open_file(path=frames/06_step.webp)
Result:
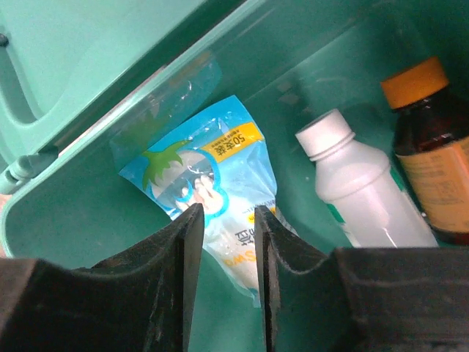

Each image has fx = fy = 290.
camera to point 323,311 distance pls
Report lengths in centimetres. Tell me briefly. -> The distance from the camera to point 323,311 is 4.6 cm.
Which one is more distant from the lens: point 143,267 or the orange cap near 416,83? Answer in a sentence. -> Comparing the orange cap near 416,83 and point 143,267, the more distant object is the orange cap near 416,83.
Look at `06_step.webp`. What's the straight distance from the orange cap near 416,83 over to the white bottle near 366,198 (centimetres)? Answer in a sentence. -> The 3D distance between the orange cap near 416,83 and the white bottle near 366,198 comes to 6.3 cm.
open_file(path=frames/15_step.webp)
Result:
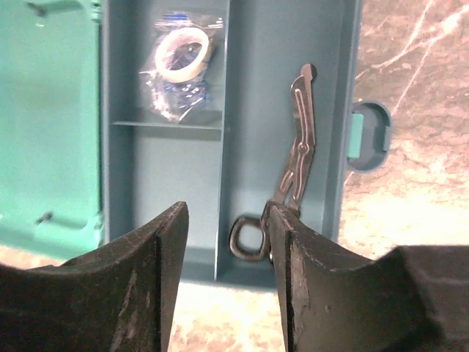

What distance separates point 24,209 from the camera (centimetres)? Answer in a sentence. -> Seen from the camera, point 24,209 lies at a depth of 25.7 cm.
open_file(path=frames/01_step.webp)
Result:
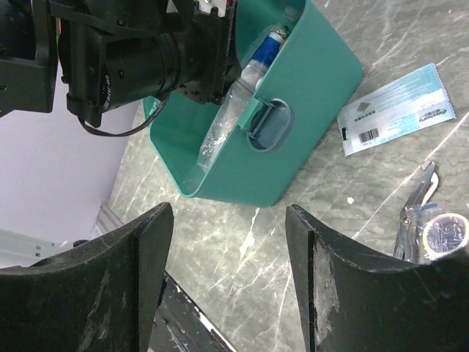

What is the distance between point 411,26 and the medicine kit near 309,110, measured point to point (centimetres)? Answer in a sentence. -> The real-world distance between point 411,26 and the medicine kit near 309,110 is approximately 13.5 cm.
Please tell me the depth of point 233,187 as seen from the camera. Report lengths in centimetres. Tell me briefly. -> The camera sees point 233,187 at a depth of 29.9 cm.
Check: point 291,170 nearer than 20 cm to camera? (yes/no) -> No.
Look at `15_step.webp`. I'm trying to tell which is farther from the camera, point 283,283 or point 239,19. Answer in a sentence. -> In terms of distance to the camera, between point 283,283 and point 239,19 the larger belongs to point 239,19.
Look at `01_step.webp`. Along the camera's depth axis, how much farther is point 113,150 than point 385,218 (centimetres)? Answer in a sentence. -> Point 113,150 is more remote from the camera than point 385,218 by 48.4 cm.
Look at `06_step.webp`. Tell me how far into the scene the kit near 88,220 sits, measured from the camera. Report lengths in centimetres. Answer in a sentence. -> The distance from the camera to the kit near 88,220 is 15.7 cm.
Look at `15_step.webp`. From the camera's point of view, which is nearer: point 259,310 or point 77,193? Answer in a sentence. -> Looking at point 259,310 and point 77,193, what sits nearer the lens is point 77,193.
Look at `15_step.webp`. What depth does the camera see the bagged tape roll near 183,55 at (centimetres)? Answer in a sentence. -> Seen from the camera, the bagged tape roll near 183,55 lies at a depth of 18.4 cm.
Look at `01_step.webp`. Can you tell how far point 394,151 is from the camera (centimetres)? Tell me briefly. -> From the lens, point 394,151 is about 27.6 cm away.
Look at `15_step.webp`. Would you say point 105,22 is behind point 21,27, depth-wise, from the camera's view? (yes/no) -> No.
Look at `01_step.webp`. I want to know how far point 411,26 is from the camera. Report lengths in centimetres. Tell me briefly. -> The distance between the lens and point 411,26 is 28.8 cm.
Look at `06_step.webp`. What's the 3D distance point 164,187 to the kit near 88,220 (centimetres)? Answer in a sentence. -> The kit near 88,220 lies at a distance from point 164,187 of about 4.5 cm.
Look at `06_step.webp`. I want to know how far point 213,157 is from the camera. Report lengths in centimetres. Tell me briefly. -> The camera sees point 213,157 at a depth of 16.2 cm.
